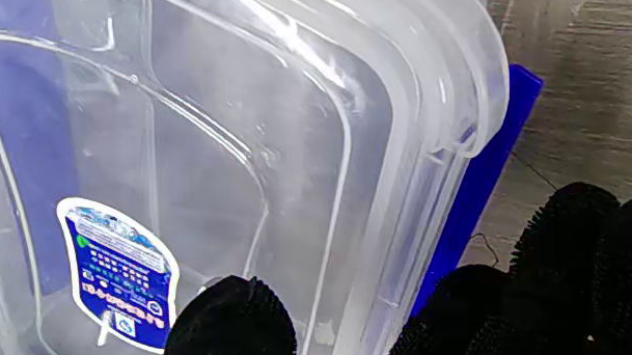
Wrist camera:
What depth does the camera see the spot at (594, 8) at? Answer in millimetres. 137 millimetres
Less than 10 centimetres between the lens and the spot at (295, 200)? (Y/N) N
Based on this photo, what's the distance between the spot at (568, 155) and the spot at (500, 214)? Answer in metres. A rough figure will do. 0.03 metres
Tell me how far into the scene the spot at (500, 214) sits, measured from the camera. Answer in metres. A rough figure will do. 0.18 metres
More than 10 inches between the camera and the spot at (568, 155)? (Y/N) N
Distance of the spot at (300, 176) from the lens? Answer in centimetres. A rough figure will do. 19 centimetres
